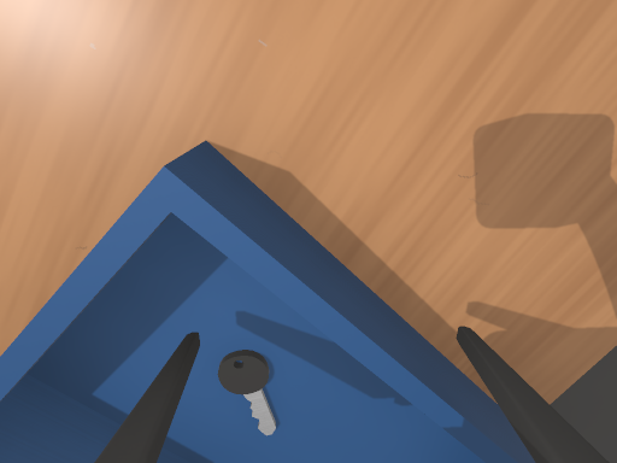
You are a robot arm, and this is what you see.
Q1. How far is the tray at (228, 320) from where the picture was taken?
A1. 12.7 centimetres.

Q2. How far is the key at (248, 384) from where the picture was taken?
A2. 13.4 centimetres.

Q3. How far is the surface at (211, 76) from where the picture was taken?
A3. 9.9 centimetres.

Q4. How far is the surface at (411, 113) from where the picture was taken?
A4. 10.7 centimetres.

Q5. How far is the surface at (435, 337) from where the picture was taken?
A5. 13.9 centimetres.

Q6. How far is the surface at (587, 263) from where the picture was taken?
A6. 13.1 centimetres.

